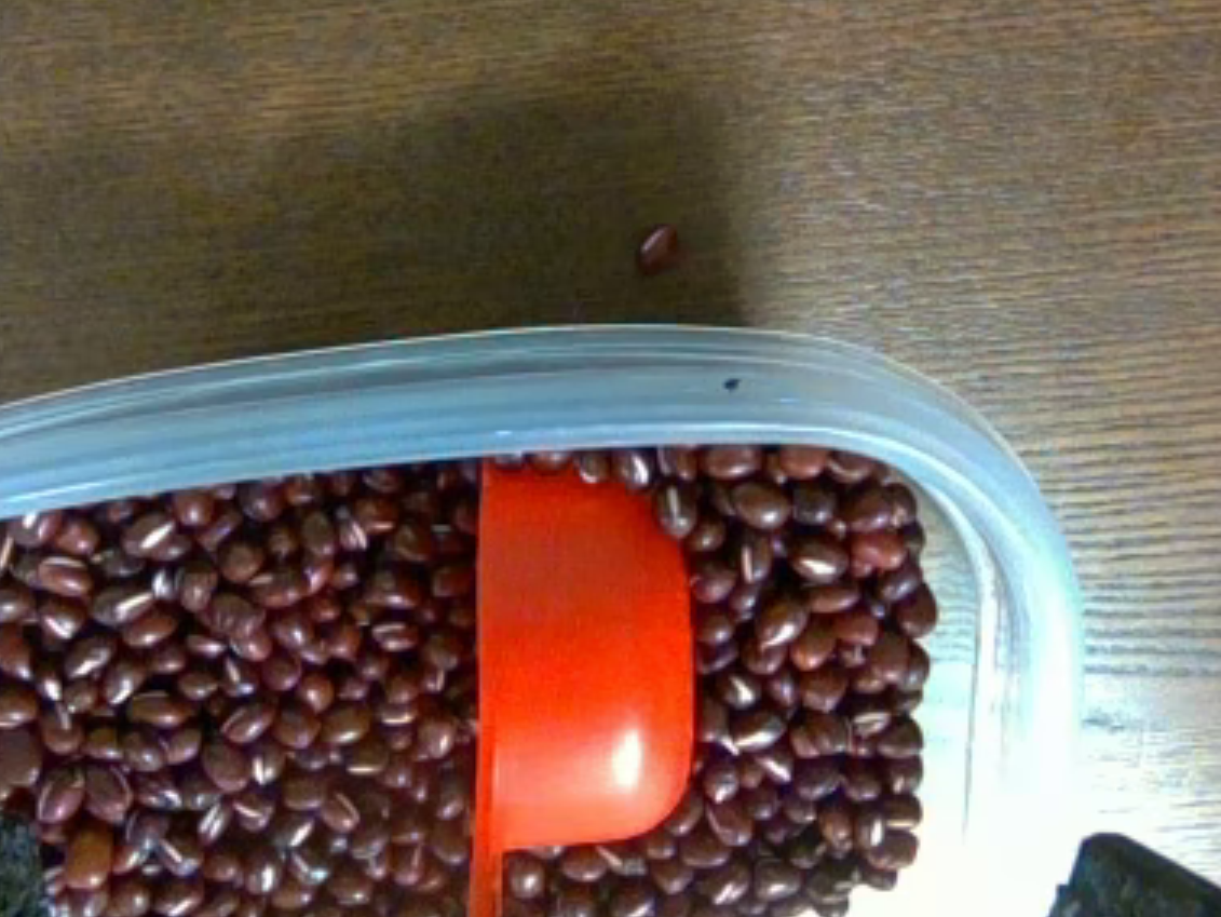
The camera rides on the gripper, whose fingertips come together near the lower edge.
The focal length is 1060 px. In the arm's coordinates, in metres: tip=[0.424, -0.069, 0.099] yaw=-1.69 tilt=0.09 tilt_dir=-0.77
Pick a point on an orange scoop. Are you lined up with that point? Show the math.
Orange scoop: pixel (584, 575)
Where the gripper would land: (547, 645)
Gap right in the image ≈ 0.004 m
Gap up in the image ≈ 0.007 m
Image right, in the arm's axes = (cos(yaw), sin(yaw)) = (cos(-1.69), sin(-1.69)) = (-0.119, -0.993)
Image up, in the arm's axes = (-sin(yaw), cos(yaw)) = (0.993, -0.119)
Move = gap right · image right + gap up · image up = 0.004 · (-0.119, -0.993) + 0.007 · (0.993, -0.119) = (0.006, -0.005) m
Target = tip + move = (0.424, -0.069) + (0.006, -0.005) = (0.430, -0.074) m
Distance to move = √(0.006² + (-0.005)²) = 0.008 m
Lined up (within 0.02 m)? 0.008 < 0.02, so yes
